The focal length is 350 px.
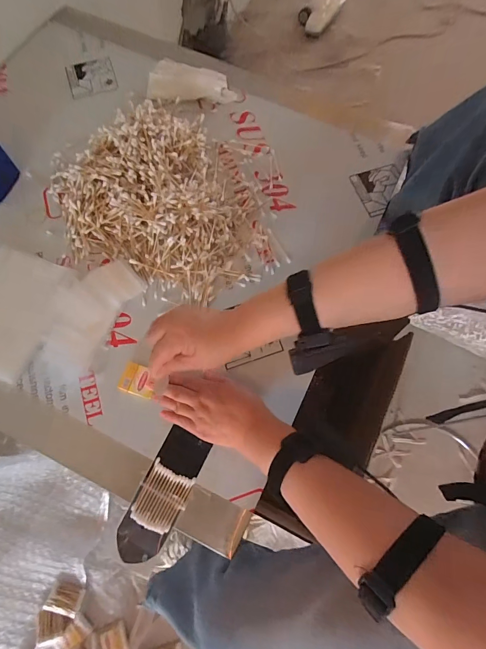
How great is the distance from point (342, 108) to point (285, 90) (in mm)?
235

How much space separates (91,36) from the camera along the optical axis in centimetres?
74.2

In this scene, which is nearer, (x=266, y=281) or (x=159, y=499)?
(x=159, y=499)

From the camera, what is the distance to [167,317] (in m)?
0.401

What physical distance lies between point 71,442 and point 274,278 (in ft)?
1.239

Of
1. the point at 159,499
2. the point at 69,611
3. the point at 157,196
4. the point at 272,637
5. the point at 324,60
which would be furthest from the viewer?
the point at 324,60

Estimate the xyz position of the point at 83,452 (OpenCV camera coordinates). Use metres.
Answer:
(-0.214, 0.172, 0.432)

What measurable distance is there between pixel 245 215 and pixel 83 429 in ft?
1.361

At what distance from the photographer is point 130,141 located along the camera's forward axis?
56.1 cm

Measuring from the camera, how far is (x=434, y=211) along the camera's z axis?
0.340m

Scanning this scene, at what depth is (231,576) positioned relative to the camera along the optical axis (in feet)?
1.261

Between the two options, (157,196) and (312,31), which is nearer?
(157,196)

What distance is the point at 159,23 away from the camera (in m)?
1.256

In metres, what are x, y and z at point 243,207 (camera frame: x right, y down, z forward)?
(-0.003, -0.187, 0.602)

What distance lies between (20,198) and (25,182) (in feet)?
0.114

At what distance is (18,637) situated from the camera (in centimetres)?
65.8

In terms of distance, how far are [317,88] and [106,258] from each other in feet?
4.222

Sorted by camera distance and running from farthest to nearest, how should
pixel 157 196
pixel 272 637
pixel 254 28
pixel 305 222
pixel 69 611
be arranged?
pixel 254 28, pixel 69 611, pixel 305 222, pixel 157 196, pixel 272 637

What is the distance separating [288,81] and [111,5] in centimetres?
63.2

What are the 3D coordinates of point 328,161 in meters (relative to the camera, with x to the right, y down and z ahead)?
(0.146, -0.280, 0.661)

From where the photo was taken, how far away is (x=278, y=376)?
1.651ft

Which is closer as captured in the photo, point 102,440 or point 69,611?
point 102,440

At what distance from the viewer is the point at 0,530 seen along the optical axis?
73.7 cm
